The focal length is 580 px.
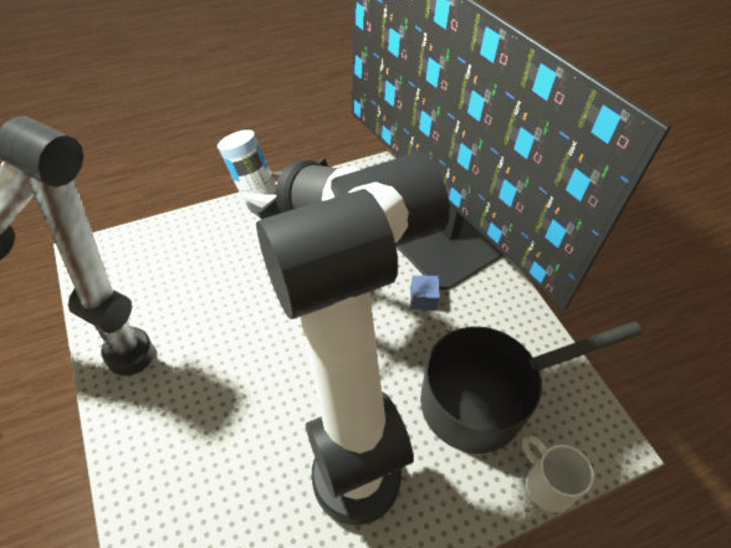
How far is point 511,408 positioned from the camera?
0.921 m

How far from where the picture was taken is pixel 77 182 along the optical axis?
2.017 metres

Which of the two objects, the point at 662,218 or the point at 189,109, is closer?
the point at 662,218

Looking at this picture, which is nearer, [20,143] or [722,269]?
[20,143]

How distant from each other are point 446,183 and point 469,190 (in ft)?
0.187

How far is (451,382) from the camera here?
0.944 metres

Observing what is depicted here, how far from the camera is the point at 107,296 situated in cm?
80.4

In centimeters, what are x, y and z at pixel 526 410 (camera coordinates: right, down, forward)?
(24.7, 21.0, 89.3)

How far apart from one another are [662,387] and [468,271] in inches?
35.37

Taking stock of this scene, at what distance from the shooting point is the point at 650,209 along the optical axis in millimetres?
2028

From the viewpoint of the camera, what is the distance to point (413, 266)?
1.087 m

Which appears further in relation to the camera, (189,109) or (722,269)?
(189,109)

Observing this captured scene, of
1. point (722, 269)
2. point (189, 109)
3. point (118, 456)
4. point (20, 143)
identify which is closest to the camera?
point (20, 143)

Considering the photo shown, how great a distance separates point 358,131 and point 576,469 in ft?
5.422

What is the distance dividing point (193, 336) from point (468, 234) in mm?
544

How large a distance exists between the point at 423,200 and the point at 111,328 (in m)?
0.495

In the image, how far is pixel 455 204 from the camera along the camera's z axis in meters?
1.023

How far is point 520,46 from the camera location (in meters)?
0.738

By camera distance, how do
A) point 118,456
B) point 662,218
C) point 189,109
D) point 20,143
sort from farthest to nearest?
1. point 189,109
2. point 662,218
3. point 118,456
4. point 20,143

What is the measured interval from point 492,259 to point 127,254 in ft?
2.253

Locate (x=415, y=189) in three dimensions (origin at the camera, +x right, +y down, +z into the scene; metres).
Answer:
(0.055, -0.092, 0.632)

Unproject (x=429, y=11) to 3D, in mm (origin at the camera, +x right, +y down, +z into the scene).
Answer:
(93, -382, 846)

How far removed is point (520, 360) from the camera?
35.62 inches
